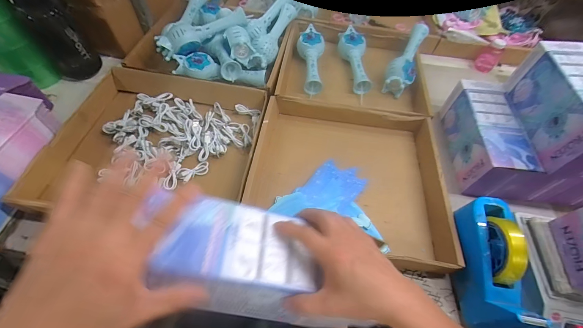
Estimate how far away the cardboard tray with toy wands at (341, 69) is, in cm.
73.2
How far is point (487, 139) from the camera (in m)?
0.532
